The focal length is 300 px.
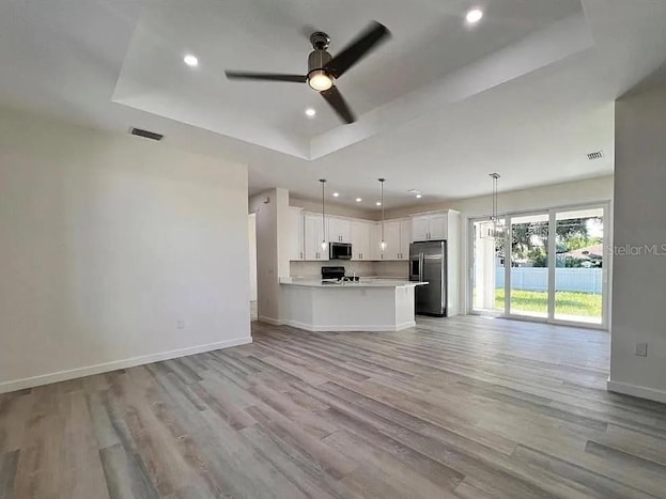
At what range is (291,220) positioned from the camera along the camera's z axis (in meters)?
6.72

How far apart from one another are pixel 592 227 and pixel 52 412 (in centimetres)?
840

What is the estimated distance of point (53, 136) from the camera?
341 cm

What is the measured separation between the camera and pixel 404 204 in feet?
28.3

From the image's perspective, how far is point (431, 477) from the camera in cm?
186

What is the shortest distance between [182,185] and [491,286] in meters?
6.96

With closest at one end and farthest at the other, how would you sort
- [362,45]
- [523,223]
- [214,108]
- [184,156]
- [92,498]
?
[92,498]
[362,45]
[214,108]
[184,156]
[523,223]

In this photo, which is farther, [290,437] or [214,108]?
[214,108]

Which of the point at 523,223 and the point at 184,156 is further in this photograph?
the point at 523,223

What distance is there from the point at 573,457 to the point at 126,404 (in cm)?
358

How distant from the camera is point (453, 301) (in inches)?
296

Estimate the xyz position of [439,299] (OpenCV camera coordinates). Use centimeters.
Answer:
(252, 119, 726)

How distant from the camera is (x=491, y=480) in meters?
1.83

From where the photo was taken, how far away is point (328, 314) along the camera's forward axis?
5.81m

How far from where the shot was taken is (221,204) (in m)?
4.72

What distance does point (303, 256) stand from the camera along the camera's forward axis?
7.17 metres

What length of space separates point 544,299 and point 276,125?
637cm

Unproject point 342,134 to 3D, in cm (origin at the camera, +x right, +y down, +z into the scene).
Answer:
(13, -159, 420)

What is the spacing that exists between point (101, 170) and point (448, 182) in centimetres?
566

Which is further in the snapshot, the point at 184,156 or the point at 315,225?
the point at 315,225

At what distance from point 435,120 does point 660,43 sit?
1.68 metres

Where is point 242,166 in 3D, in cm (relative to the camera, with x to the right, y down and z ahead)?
(-148, -136, 492)

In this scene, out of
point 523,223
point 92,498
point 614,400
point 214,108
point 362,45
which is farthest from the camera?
point 523,223
